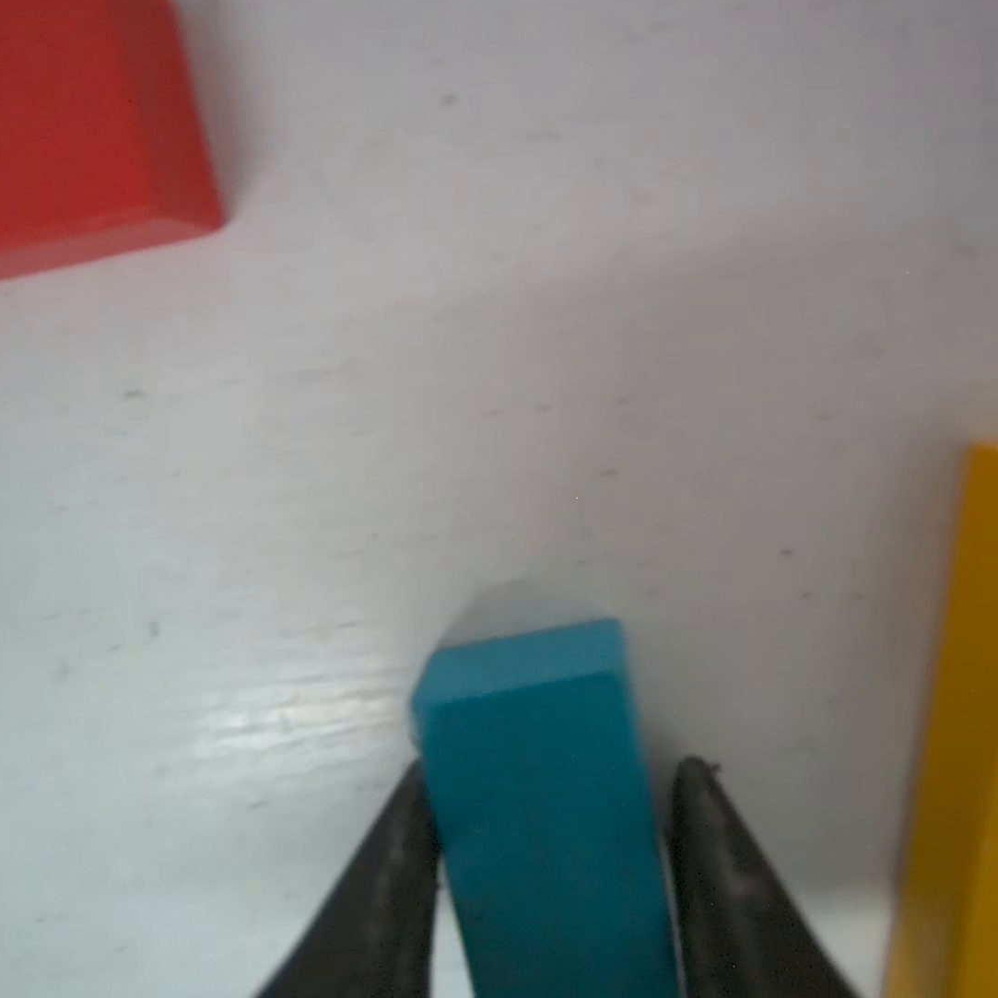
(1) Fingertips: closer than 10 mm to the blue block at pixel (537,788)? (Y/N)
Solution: N
